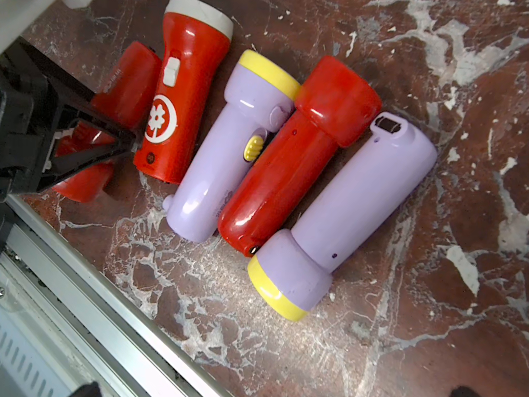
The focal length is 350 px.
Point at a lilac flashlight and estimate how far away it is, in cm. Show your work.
Pixel: (290, 268)
Endpoints: (266, 301), (418, 129)
Span in the image = √((418 - 266)² + (301 - 129)²) = 230 px
True span ≈ 11.8 cm
Distance from the camera = focal length · true span / span in the image = 350 · 11.8 / 230 = 18.0 cm
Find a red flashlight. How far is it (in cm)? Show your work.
Pixel: (338, 105)
Endpoints: (233, 247), (357, 75)
Span in the image = √((357 - 233)² + (247 - 75)²) = 212 px
True span ≈ 11.8 cm
Distance from the camera = focal length · true span / span in the image = 350 · 11.8 / 212 = 19.5 cm
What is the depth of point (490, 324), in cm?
19.1
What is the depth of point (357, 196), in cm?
18.9
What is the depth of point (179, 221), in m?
0.23
